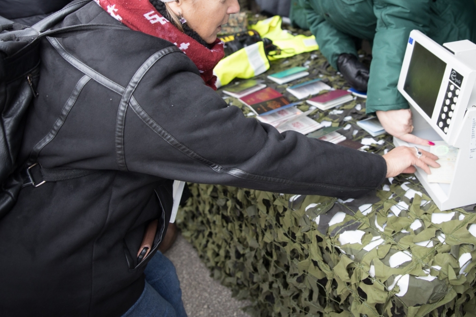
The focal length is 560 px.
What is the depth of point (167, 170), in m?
0.904
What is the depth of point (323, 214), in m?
1.181
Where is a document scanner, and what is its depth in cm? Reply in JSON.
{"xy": [467, 123], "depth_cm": 108.4}
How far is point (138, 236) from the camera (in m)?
1.025
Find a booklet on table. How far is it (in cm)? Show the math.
Pixel: (265, 100)
Endpoints: (238, 99), (289, 101)
Apparent span = √((289 − 238)² + (101 − 99)²) = 51 px
True span ≈ 14.8 cm
Depth = focal length × true span ÷ apparent span = 560 × 14.8 ÷ 51 = 162.5 cm
